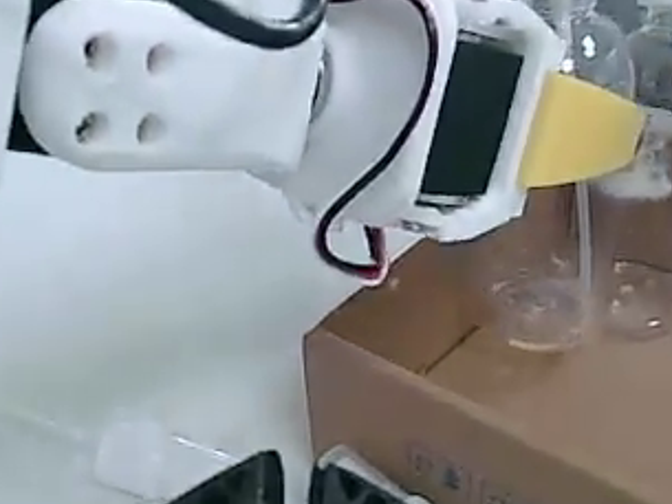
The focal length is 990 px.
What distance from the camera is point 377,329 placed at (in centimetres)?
29.3

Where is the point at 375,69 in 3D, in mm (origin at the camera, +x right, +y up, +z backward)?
(7, 33, -185)

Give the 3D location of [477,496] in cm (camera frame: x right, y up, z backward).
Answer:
(3.5, -6.0, -23.8)

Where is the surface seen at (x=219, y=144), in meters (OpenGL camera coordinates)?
(-0.019, 0.017, -0.161)

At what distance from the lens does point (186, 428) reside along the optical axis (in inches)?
12.40

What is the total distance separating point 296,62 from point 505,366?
191 millimetres

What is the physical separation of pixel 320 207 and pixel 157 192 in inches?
10.52

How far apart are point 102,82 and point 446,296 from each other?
0.194 metres

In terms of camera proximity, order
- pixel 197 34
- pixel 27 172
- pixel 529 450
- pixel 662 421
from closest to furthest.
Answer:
1. pixel 197 34
2. pixel 529 450
3. pixel 662 421
4. pixel 27 172

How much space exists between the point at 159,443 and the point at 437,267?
103mm

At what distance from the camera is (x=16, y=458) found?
0.305 meters

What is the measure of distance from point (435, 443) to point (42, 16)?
142 millimetres

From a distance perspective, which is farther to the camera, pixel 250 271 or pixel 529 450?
pixel 250 271

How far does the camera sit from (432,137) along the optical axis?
0.193m

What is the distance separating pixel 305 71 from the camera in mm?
167

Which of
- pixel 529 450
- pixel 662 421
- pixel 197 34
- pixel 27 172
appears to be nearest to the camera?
pixel 197 34

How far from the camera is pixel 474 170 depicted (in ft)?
0.664

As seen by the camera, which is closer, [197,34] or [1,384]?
[197,34]

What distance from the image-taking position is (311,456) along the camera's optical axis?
301 millimetres

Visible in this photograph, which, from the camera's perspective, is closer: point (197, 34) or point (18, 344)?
point (197, 34)

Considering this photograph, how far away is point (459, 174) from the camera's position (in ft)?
0.659

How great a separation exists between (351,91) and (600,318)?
0.190 metres

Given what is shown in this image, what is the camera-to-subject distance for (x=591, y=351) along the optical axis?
0.337m
